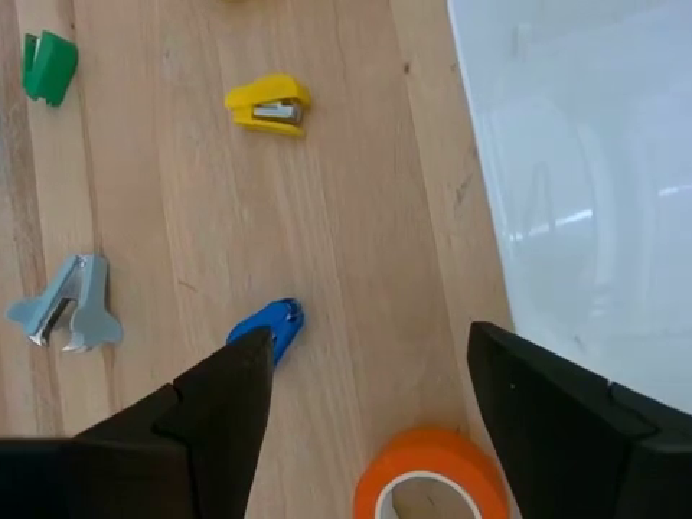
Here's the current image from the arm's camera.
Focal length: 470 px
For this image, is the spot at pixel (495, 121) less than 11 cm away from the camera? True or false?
False.

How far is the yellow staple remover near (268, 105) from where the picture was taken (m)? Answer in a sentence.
From the viewpoint of this photo, the yellow staple remover near (268, 105) is 0.220 m away.

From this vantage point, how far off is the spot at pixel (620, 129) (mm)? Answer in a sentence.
The spot at pixel (620, 129) lies at roughly 186 mm from the camera.

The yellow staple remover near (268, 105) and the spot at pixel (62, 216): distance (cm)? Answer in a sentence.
A string stretched from the yellow staple remover near (268, 105) to the spot at pixel (62, 216) would measure 15.5 cm.

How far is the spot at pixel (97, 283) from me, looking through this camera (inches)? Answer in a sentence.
The range from the camera to the spot at pixel (97, 283) is 10.0 in.

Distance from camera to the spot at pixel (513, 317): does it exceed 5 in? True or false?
True.

